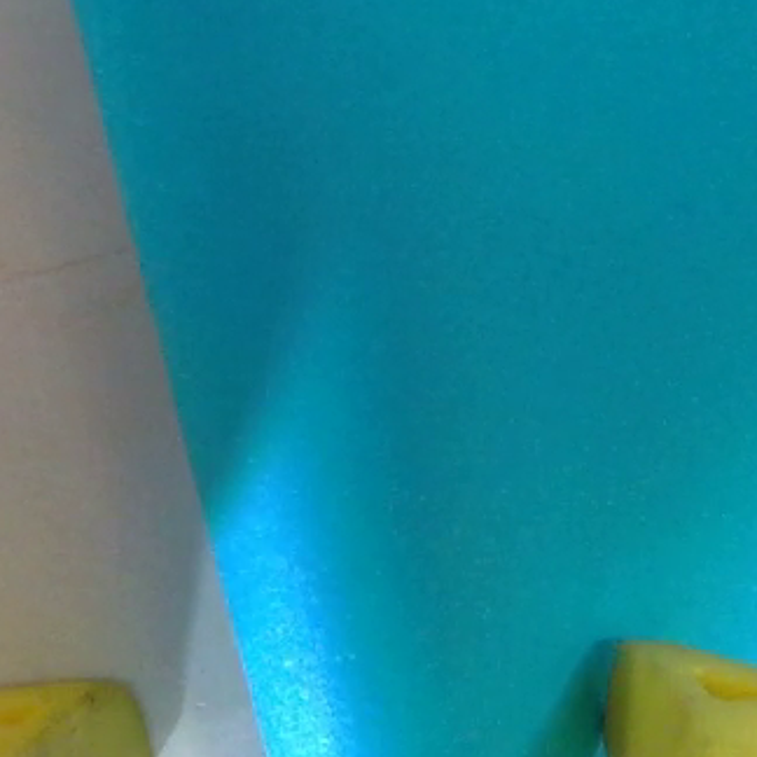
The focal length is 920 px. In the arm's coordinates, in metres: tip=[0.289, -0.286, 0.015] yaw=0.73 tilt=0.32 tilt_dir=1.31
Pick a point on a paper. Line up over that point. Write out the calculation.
Paper: at (585, 258)
Where the gripper would land: (343, 691)
Error right in the image ≈ 0.021 m
Error up in the image ≈ 0.044 m
Image right, in the arm's axes = (cos(yaw), sin(yaw)) = (cos(0.73), sin(0.73)) = (0.745, 0.667)
Image up, in the arm's axes = (-sin(yaw), cos(yaw)) = (-0.667, 0.745)
Move = error right × image right + error up × image up = 0.021 × (0.745, 0.667) + 0.044 × (-0.667, 0.745) = (-0.014, 0.047) m
New position = tip + move = (0.289, -0.286) + (-0.014, 0.047) = (0.275, -0.239) m
Length of the move = √((-0.014)² + 0.047²) = 0.049 m
Lined up before the move (within 0.02 m)? 0.049 ≥ 0.02, so no
